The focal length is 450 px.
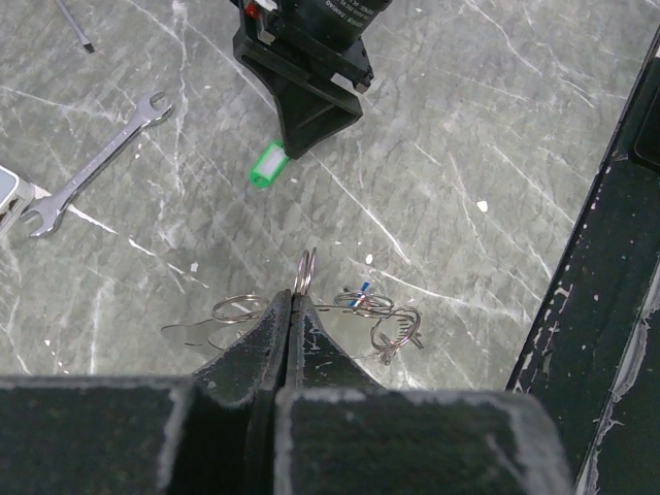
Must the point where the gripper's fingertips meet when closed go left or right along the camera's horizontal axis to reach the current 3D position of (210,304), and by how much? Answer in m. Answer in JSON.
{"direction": "left", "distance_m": 0.083}

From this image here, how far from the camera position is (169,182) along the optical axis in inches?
15.19

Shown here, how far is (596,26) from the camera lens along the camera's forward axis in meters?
0.44

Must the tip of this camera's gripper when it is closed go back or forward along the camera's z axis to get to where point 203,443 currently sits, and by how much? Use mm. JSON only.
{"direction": "back", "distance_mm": 108}

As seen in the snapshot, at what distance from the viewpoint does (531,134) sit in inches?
15.73

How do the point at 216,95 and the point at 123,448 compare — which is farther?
the point at 216,95

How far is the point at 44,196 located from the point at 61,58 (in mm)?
153

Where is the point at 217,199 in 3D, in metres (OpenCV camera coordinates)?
(-0.097, -0.041, 0.380)

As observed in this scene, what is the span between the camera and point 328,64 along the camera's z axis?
0.29 metres

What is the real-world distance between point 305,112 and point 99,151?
0.672ft

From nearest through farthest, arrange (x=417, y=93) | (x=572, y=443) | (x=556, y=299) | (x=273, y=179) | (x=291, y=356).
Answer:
(x=291, y=356), (x=572, y=443), (x=556, y=299), (x=273, y=179), (x=417, y=93)

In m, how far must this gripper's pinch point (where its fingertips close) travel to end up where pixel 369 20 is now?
0.21

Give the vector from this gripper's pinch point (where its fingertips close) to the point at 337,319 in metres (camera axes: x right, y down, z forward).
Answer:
(0.017, 0.037, 0.197)

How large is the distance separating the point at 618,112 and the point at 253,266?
352 millimetres

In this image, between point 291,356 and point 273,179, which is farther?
point 273,179

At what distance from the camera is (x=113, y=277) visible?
35.7cm

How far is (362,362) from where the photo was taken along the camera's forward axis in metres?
0.34

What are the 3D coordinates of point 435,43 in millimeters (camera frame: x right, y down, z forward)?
(102, -197, 434)

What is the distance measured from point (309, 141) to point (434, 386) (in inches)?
8.25

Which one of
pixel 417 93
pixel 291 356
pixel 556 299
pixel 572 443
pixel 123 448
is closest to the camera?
pixel 123 448

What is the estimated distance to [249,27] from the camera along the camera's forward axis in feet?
0.87

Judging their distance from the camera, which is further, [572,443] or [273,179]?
[273,179]

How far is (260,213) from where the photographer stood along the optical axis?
0.38 metres

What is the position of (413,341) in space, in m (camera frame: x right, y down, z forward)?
(0.063, 0.072, 0.341)

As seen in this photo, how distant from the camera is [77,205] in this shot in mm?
379

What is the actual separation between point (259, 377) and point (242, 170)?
32.8cm

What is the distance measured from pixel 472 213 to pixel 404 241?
0.06m
